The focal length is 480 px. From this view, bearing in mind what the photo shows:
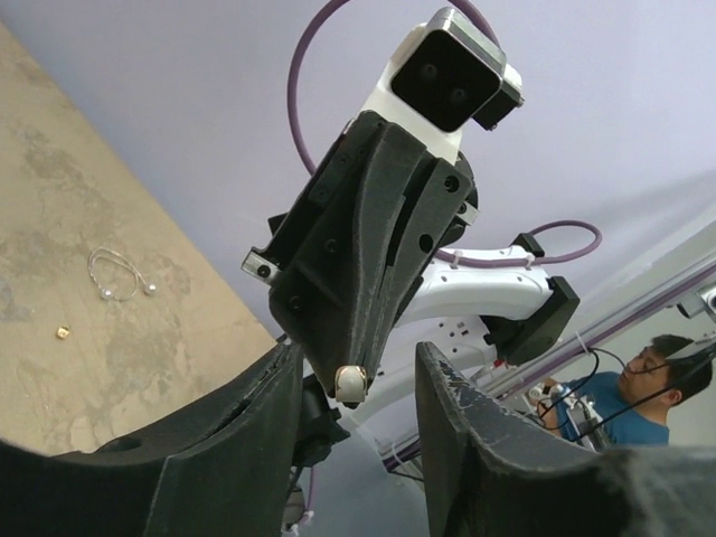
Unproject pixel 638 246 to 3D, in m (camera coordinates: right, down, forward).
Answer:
(0.494, -0.039, 0.819)

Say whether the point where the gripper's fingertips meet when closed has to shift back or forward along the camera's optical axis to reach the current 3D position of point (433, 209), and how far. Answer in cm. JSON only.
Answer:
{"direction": "forward", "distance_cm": 6.6}

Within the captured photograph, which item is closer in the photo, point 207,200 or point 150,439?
point 150,439

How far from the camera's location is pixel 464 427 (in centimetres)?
8.0

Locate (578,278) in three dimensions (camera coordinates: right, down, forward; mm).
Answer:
(397, 17, 841)

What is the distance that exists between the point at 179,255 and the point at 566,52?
67.6 cm

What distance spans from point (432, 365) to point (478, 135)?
0.718 m

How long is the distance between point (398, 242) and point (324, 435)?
387mm

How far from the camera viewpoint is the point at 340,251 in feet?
0.704

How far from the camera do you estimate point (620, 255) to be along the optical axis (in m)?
0.825

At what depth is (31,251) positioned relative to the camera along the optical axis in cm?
53.3

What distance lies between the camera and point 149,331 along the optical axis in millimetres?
608

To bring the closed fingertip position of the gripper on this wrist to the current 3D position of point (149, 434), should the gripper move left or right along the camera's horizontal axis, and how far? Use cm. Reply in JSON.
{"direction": "left", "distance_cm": 3.4}

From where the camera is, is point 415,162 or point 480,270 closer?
point 415,162

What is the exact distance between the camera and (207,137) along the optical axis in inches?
30.91

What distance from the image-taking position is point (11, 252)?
1.680ft

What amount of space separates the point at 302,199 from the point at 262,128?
1.942 ft

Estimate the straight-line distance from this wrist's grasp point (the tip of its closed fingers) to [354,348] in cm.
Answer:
1.0

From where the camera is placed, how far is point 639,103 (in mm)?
740

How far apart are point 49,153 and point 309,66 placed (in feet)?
1.242

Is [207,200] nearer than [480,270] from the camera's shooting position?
No

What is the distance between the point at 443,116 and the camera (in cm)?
23.6

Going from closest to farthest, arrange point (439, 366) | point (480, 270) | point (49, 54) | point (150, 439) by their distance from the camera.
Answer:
point (150, 439) < point (439, 366) < point (480, 270) < point (49, 54)

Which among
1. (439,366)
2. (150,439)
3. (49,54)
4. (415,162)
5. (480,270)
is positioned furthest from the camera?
(49,54)

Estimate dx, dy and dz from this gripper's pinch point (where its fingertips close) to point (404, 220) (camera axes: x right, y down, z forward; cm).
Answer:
(2.0, -4.7, 5.8)

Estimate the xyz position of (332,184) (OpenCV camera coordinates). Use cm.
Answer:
(-1.1, -3.8, 22.0)

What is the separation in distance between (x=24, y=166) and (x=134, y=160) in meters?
0.214
